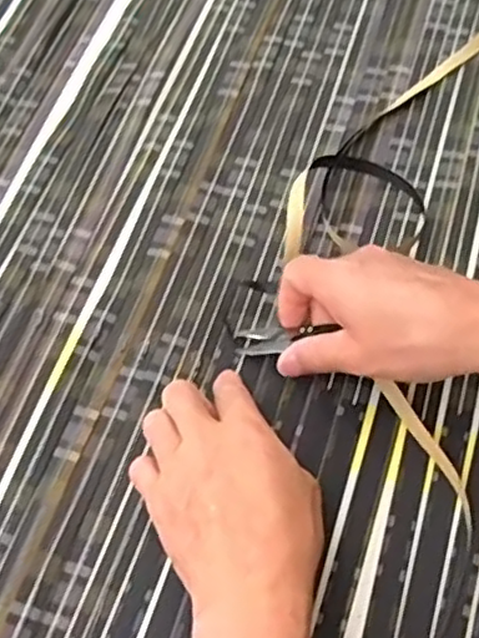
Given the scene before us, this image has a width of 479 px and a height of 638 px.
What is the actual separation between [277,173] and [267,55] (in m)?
0.110

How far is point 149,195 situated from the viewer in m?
0.515

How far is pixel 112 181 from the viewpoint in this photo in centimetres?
52.2

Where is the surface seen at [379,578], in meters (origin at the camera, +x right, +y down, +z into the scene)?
(0.074, 0.137, 0.376)

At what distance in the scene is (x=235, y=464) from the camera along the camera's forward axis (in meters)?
0.346

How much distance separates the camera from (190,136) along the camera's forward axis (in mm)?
534

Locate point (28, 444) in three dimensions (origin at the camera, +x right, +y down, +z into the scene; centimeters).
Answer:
(-12.3, 7.4, 43.6)

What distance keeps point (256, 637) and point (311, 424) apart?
0.150 m

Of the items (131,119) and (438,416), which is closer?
(438,416)

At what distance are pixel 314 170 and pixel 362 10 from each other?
0.172 meters

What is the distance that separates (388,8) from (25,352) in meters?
0.374

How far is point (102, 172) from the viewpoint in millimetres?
525

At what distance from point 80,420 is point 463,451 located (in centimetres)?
22.2

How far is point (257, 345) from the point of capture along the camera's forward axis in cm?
44.3

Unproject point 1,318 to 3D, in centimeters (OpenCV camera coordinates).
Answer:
(-15.0, 0.1, 47.8)

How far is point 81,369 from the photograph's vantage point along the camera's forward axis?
1.489 ft

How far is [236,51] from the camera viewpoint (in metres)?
0.568

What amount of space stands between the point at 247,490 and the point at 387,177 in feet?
0.832

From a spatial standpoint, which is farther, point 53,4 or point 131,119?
point 53,4

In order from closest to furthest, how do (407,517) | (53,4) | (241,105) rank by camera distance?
(407,517) → (241,105) → (53,4)

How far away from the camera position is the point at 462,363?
34.8 cm

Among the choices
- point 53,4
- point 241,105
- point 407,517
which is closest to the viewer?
point 407,517
